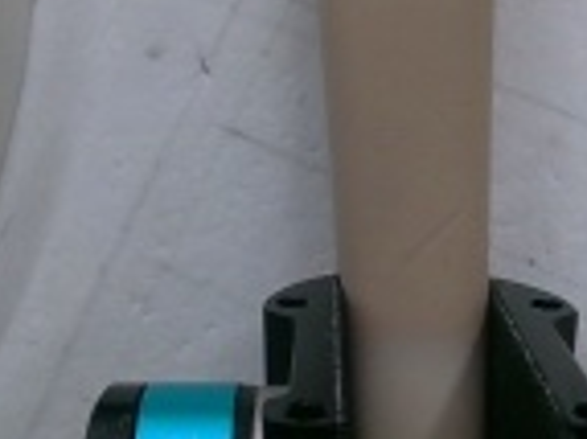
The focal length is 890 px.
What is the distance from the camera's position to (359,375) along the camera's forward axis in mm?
85

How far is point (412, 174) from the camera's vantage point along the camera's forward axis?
0.085 meters

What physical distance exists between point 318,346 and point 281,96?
0.048 m

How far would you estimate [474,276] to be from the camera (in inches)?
3.37

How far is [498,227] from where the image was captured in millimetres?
113

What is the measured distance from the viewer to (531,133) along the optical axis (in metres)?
0.114

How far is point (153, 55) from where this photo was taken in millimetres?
121

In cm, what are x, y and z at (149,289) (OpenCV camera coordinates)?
(-1.8, 0.9, 11.5)

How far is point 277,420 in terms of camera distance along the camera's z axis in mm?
70

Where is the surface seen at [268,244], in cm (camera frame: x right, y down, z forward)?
(-0.3, 0.3, 11.5)

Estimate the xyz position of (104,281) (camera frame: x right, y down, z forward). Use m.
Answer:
(-0.024, 0.008, 0.116)

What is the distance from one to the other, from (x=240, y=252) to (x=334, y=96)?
33 millimetres

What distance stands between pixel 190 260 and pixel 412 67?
4.4cm

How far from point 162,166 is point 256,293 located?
0.021 m

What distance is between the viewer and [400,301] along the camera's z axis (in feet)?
0.274

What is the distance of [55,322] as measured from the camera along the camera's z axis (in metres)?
0.116

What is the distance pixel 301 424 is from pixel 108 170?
0.196ft

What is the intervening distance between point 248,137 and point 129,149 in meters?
0.016
